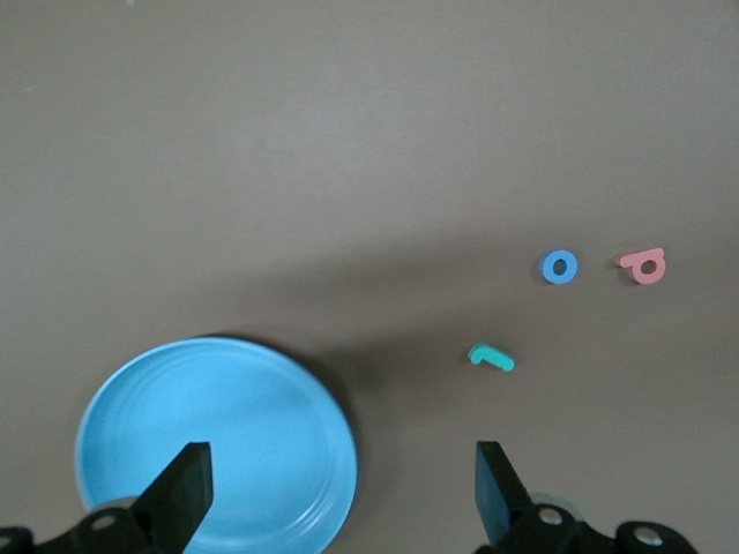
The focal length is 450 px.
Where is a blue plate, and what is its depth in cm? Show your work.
Pixel: (275, 429)
Edges: (76, 446), (353, 446)
Span in pixels = 353 - 76 = 277 px
Physical span: about 19.3 cm
Distance from the camera = focal length * physical span / span in pixels = 450 * 19.3 / 277 = 31.4 cm
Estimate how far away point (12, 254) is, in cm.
31.0
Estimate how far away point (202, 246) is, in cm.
31.3
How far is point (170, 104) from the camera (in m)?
0.30
